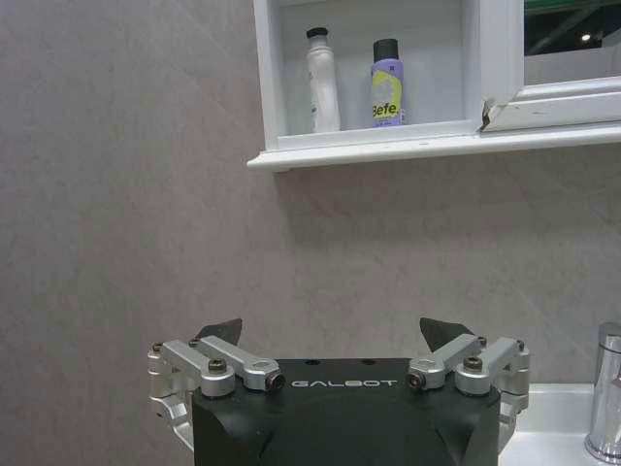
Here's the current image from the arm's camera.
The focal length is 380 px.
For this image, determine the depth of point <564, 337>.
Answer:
59.2 centimetres
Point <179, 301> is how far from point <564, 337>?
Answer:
63.8 centimetres
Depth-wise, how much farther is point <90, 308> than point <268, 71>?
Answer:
20.0 centimetres
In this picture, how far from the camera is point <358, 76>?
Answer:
58.0 centimetres
